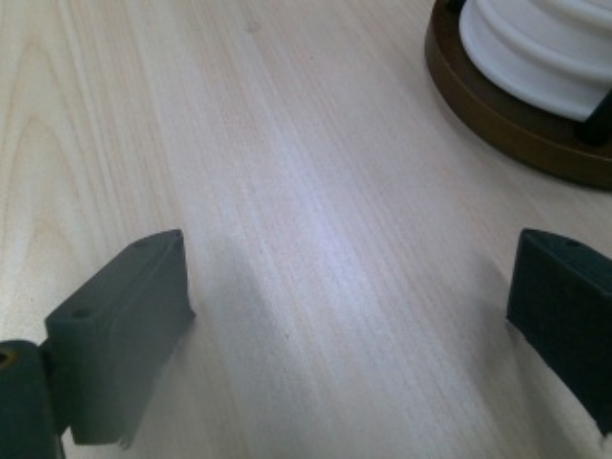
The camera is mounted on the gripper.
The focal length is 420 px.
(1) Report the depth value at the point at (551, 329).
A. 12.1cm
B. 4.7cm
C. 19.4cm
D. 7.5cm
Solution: D. 7.5cm
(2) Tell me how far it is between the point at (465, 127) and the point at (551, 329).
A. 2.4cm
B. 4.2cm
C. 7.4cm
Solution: C. 7.4cm
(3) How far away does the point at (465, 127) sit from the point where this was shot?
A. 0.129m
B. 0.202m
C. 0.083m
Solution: A. 0.129m
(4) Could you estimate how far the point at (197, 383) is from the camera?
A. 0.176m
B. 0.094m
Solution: B. 0.094m
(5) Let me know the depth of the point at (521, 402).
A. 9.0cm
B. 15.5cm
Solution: A. 9.0cm
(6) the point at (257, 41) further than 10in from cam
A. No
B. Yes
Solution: A. No
